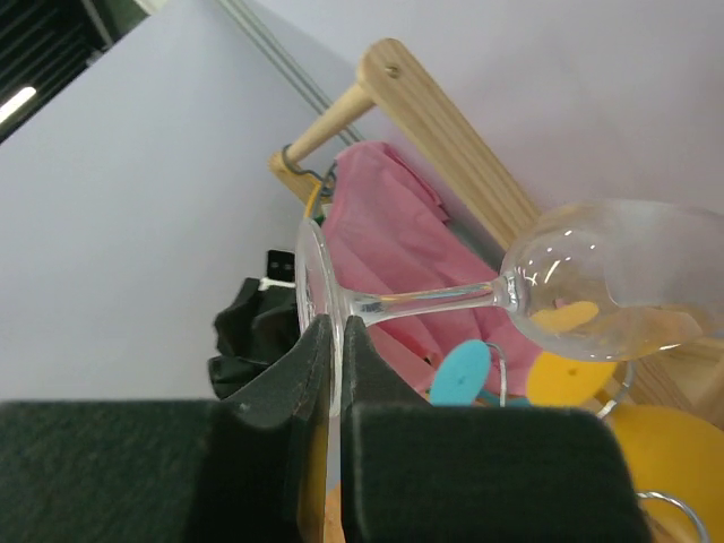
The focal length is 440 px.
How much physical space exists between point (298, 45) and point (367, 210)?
1.168 feet

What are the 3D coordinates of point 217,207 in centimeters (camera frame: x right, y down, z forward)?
(-28.9, -12.5, 90.1)

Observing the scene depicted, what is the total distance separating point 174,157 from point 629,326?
0.88m

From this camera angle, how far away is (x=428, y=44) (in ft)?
1.93

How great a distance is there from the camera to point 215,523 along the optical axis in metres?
0.04

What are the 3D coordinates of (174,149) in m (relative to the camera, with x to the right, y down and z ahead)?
(-0.364, -0.235, 0.866)

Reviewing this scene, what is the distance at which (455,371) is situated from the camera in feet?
1.29

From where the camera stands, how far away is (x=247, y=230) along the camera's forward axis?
925mm

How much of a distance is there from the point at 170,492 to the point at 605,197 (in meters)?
0.64

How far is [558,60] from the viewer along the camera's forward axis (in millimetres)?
464

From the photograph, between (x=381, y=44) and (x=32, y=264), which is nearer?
(x=381, y=44)

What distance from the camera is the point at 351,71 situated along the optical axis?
784 mm

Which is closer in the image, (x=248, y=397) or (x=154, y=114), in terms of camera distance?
(x=248, y=397)

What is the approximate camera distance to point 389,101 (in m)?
0.36

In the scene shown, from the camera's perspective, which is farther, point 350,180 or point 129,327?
point 129,327

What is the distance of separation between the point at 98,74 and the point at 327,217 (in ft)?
1.71

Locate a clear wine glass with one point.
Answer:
(600,289)

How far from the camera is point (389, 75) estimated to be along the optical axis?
358mm
